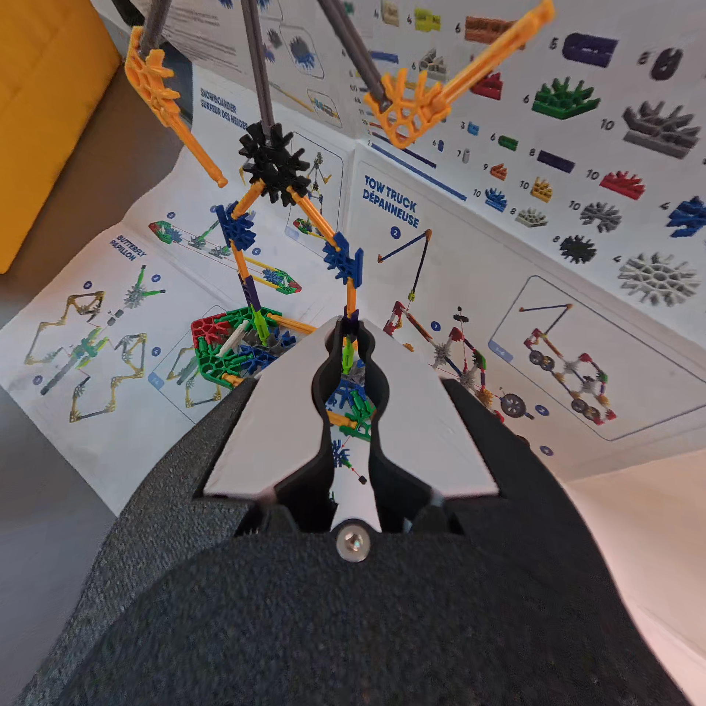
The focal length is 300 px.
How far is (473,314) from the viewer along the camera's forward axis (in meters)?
0.150

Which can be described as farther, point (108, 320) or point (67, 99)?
point (67, 99)

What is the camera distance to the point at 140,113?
0.300 metres

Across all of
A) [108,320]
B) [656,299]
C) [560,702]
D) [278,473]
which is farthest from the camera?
[108,320]

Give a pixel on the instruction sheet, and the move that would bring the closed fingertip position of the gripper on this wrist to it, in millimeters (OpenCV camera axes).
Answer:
(477,267), offset (56, -24, -19)

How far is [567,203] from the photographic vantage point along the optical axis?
93 mm

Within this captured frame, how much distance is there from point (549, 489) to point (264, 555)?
0.060 metres

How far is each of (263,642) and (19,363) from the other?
1.004 feet

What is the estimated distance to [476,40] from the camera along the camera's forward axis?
0.083 meters

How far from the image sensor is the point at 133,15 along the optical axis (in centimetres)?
32.1

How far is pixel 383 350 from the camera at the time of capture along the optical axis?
111mm

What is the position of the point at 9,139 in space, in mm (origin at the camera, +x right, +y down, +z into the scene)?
(-263, -164, 227)

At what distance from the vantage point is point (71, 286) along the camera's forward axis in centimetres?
24.3

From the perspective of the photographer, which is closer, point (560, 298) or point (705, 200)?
point (705, 200)

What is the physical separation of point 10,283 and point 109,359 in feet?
0.417

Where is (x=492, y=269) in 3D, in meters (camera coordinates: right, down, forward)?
(0.060, -0.036, 0.128)

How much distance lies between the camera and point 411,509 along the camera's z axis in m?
0.069

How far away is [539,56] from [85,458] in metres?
0.300
